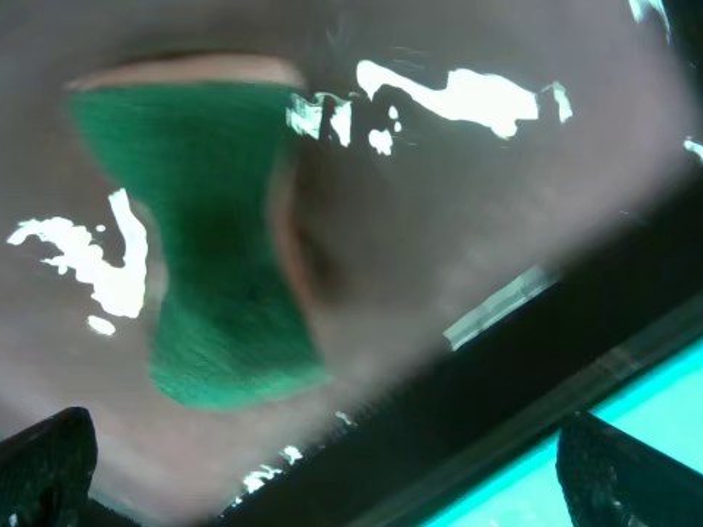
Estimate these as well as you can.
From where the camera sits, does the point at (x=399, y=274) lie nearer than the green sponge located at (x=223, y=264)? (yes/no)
no
